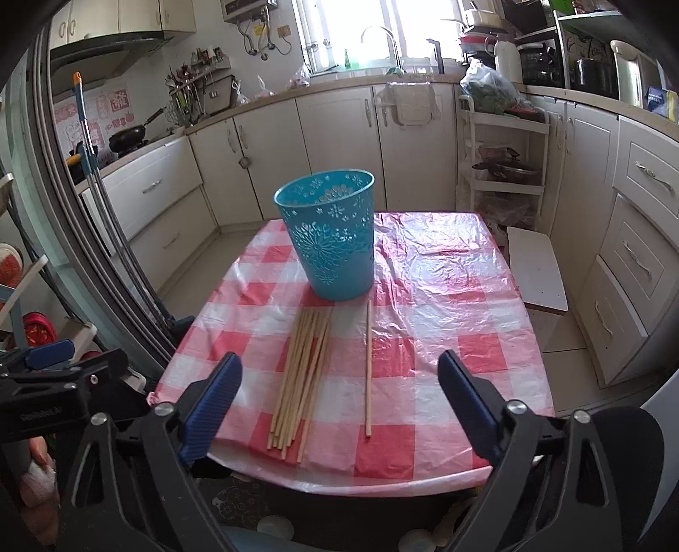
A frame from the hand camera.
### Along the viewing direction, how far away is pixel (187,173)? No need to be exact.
Close to 125cm.

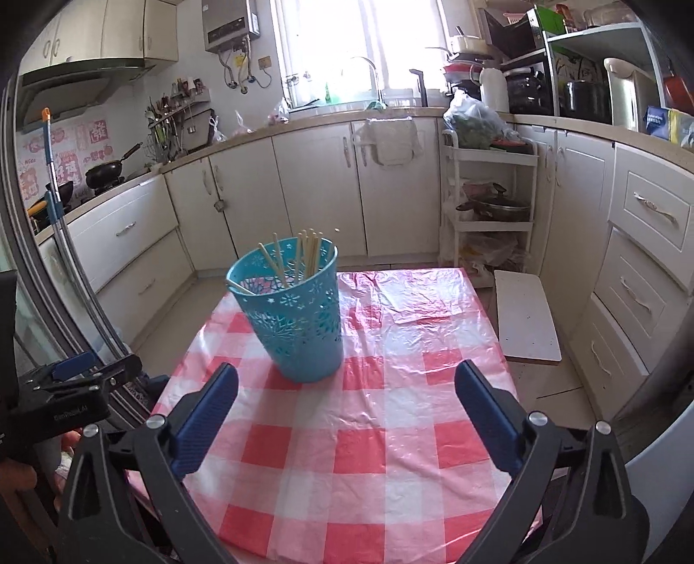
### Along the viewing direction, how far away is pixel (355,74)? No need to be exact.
Close to 127cm.

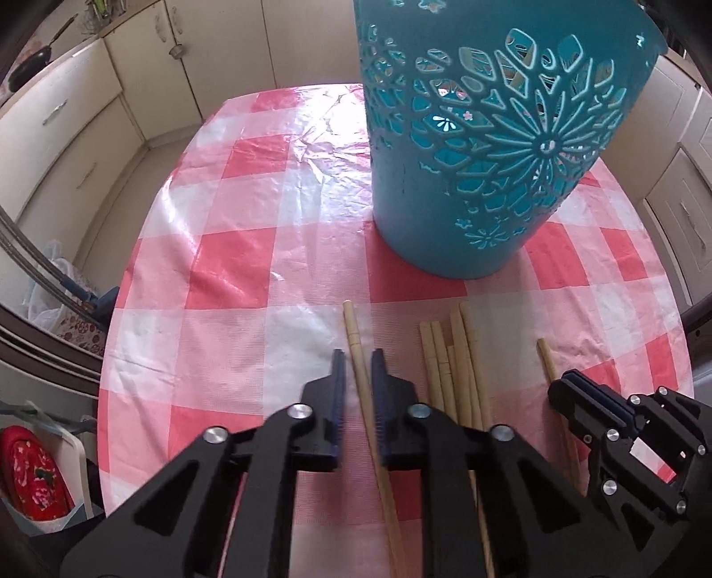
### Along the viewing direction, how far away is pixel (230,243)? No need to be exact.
Close to 16cm.

